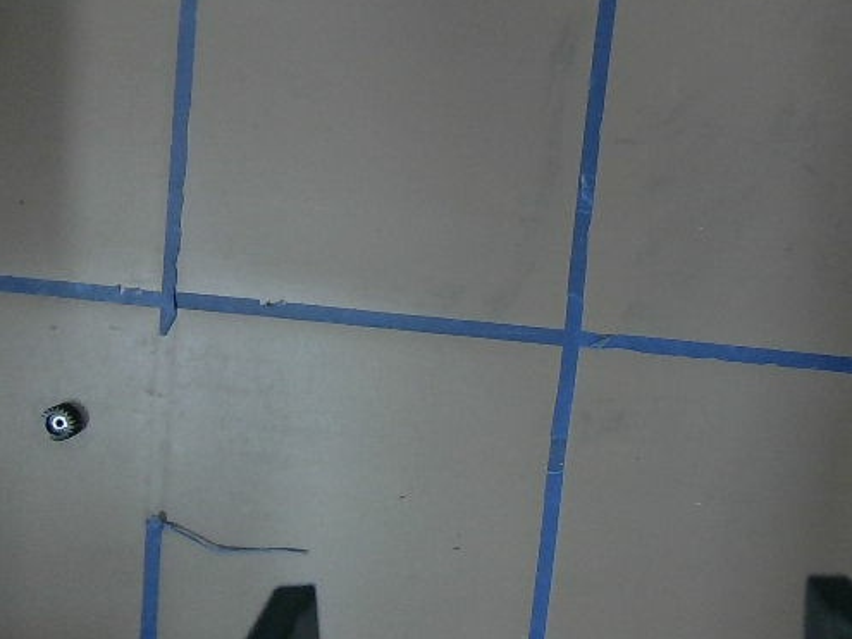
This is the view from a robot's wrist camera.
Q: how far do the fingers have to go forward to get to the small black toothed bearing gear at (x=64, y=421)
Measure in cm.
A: 32.6
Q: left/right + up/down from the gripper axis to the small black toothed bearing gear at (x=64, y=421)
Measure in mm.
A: left: 278 / down: 47
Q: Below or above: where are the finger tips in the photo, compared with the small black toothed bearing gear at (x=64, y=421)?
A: below
